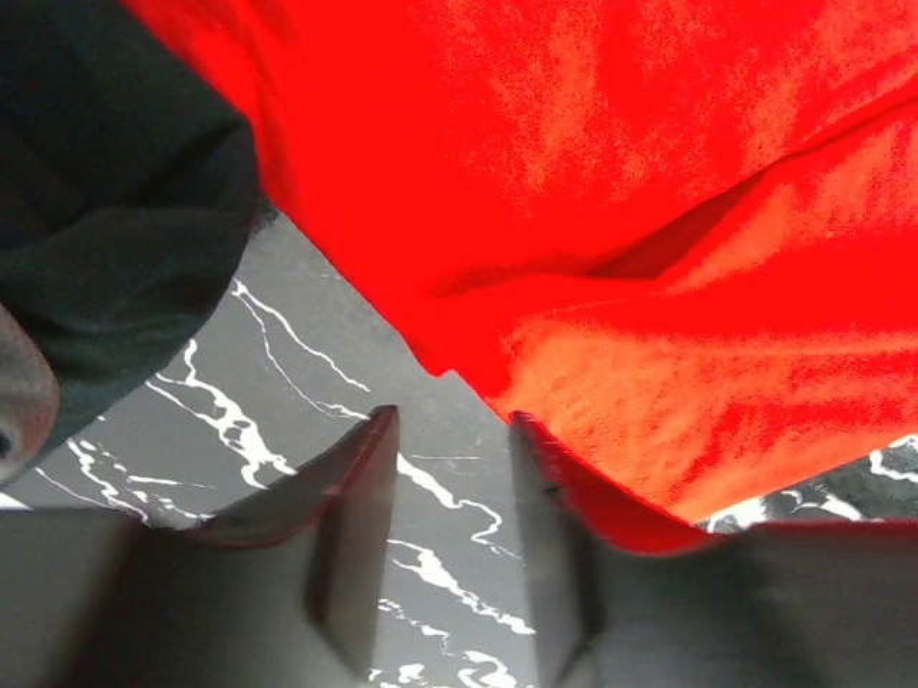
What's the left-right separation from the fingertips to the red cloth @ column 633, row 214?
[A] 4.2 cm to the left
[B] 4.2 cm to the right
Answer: B
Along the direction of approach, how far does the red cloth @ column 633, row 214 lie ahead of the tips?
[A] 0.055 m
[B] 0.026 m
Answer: B
